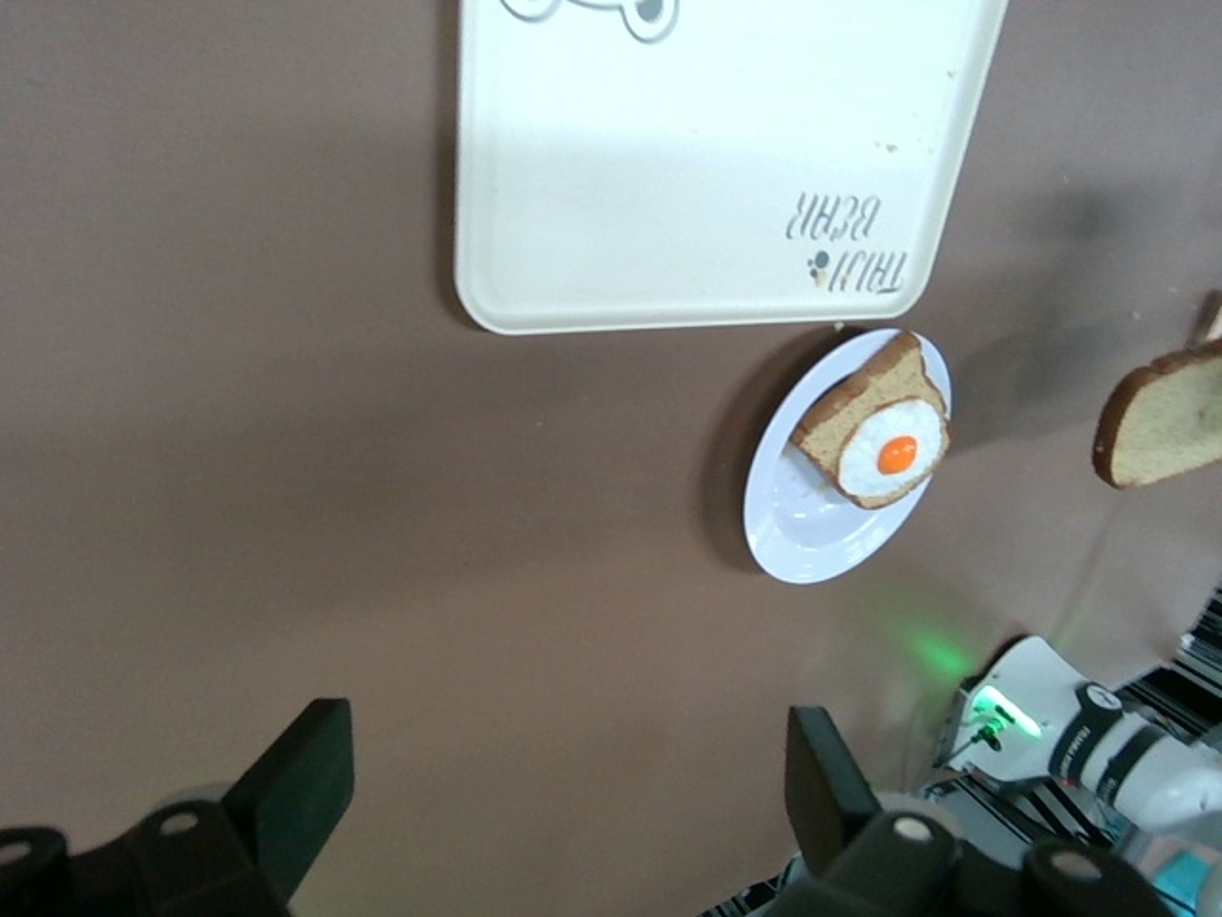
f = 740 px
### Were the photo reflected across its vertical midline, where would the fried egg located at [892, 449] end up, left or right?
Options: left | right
left

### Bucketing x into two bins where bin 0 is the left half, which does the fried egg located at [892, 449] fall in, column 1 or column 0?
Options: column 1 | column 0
column 1

